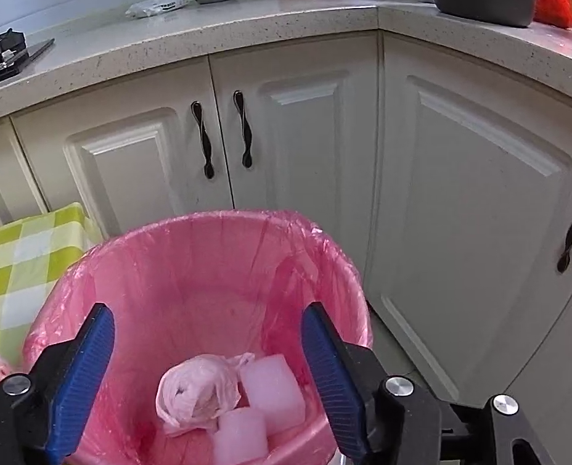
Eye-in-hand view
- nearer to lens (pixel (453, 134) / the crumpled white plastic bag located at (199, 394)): crumpled white plastic bag located at (199, 394)
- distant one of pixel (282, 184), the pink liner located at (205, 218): pixel (282, 184)
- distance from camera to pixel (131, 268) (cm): 32.2
